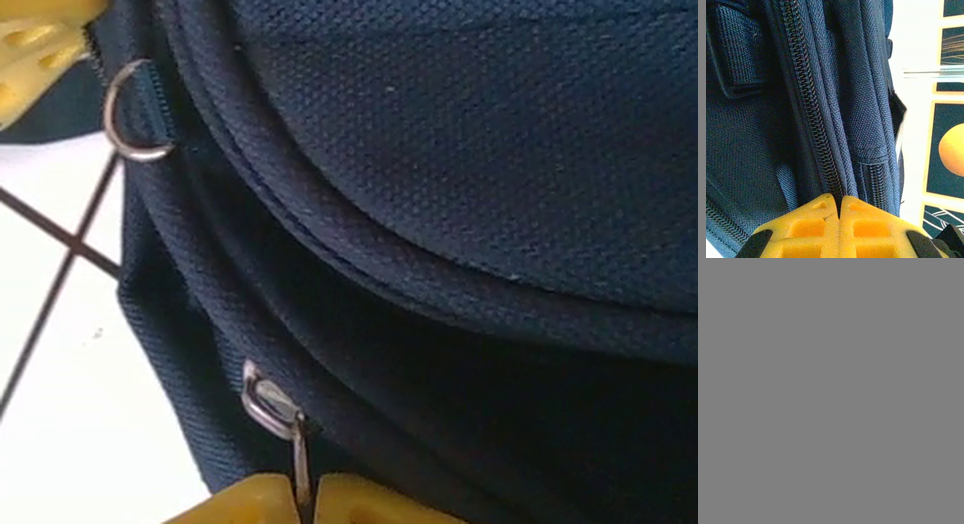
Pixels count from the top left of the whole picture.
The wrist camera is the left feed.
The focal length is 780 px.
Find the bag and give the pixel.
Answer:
(570,107)

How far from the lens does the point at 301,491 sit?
8.7 cm

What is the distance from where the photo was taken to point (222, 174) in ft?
0.34

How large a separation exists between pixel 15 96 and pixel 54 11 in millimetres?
24

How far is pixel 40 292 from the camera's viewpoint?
8.86 inches

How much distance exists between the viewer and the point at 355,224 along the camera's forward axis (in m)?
0.09

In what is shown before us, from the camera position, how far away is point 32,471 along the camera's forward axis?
22.1 cm

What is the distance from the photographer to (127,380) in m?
0.21

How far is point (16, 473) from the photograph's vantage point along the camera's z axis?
22.3 centimetres

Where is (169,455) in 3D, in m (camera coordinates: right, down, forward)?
(-0.048, 0.051, 0.205)

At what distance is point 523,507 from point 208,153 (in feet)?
0.20

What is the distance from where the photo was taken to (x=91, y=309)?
0.22 metres

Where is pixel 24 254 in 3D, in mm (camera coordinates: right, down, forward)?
(-98, -2, 228)
